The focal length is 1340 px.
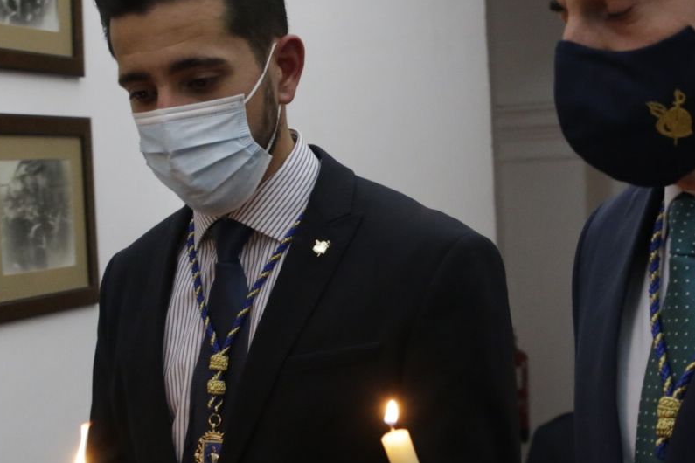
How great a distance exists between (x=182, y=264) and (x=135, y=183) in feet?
6.21

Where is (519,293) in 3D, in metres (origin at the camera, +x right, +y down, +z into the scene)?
(1.10, 0.39, 8.46)

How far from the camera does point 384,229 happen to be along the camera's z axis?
6.29ft

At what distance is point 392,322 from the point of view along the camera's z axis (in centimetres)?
182

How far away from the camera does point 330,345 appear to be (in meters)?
1.83

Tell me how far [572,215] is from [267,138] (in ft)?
21.3

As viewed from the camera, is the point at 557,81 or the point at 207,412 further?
the point at 207,412

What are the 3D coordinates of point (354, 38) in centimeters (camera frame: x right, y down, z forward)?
(2, -61, 429)

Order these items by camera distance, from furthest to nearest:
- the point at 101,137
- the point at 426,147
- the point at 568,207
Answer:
the point at 568,207
the point at 426,147
the point at 101,137

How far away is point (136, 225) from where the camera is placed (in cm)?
395

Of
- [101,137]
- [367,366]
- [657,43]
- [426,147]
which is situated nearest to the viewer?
[657,43]

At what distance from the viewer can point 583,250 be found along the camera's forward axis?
1.64 metres

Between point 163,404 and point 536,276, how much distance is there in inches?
262

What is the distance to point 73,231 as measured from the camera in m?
3.65

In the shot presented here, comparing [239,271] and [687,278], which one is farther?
[239,271]

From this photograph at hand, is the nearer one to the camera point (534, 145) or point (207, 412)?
point (207, 412)

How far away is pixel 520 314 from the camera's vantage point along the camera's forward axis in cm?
850

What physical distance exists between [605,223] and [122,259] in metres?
0.87

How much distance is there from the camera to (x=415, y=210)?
1966mm

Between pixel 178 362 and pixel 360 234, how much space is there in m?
0.33

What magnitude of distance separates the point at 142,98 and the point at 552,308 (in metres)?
6.50

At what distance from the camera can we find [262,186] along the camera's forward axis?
79.4 inches

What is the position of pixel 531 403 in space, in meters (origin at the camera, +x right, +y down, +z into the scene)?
(1.16, 1.09, 8.40)
